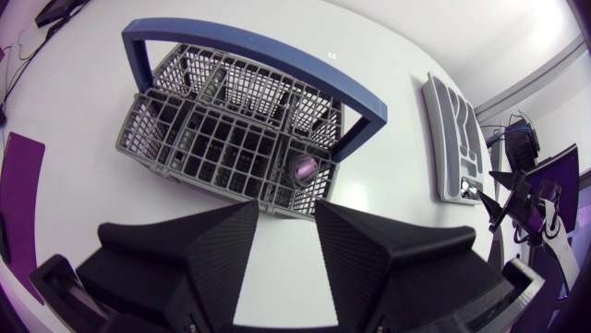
1. How much further from the camera does the spot at pixel <321, 39> appear to be than the spot at pixel <258, 191>?
10.5 inches
2. How much further from the camera does the spot at pixel <192, 212> appear to be than the spot at pixel <184, 166>?
3.8 inches
3. How much further from the camera does the spot at pixel <329, 114> appear to be than the spot at pixel <255, 133>?
1.3 inches
4. Distance from the spot at pixel <184, 166> to the spot at pixel <255, 133>?
2.8 inches
5. what depth is the spot at pixel <427, 8> at
18.5 inches
